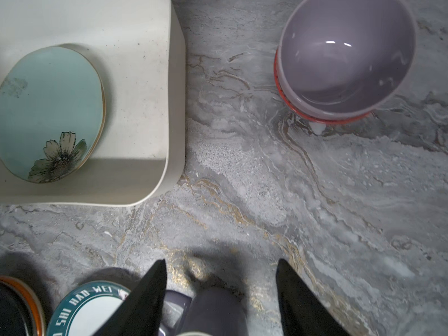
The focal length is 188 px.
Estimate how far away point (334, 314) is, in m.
0.226
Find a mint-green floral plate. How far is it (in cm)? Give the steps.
Position in the image: (48, 107)
Edge pixels: (33, 182), (65, 47)
Size in the image = sqrt((65 - 33)^2 + (182 - 47)^2) = 139 px
Physical size ≈ 21.0 cm
Depth = focal length * physical size / size in the image = 188 * 21.0 / 139 = 28.4 cm
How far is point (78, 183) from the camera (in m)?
0.287
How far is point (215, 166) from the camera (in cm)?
26.4
